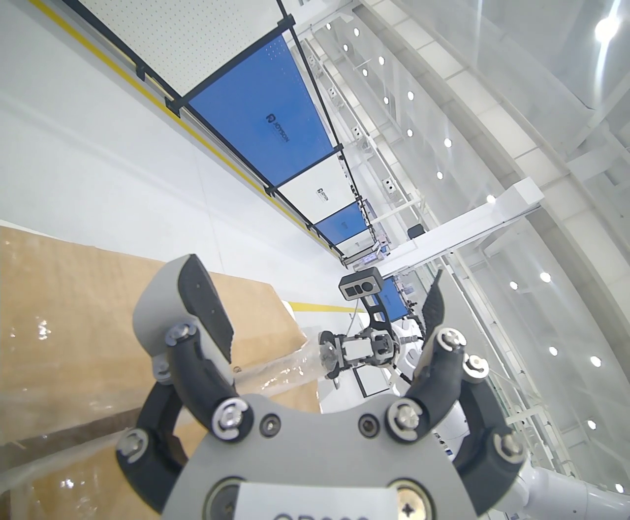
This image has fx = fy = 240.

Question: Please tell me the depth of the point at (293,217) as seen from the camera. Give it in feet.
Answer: 12.4ft.

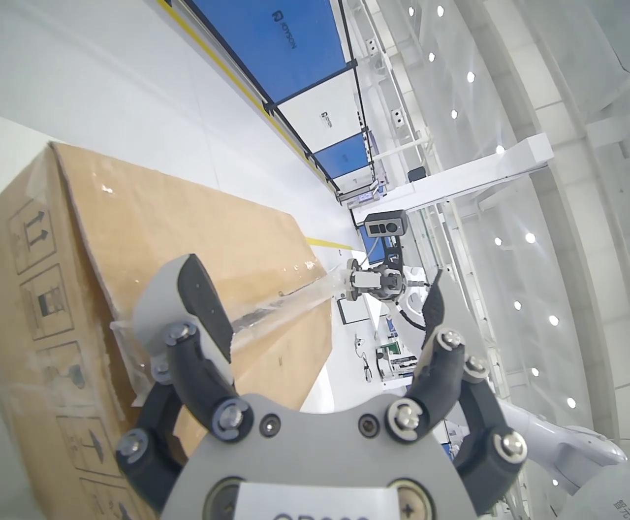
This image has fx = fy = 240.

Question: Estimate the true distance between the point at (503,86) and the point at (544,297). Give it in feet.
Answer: 15.5ft.

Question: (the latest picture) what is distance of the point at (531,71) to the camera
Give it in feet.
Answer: 13.0ft.

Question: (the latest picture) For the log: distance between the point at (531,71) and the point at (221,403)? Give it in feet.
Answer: 21.7ft.

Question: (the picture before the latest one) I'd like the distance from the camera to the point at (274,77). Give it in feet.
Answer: 6.4ft.

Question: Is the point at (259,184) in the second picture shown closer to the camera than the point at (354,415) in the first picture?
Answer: No.

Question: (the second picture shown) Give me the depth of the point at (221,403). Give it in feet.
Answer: 0.2ft.

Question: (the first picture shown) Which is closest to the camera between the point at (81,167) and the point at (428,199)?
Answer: The point at (81,167).

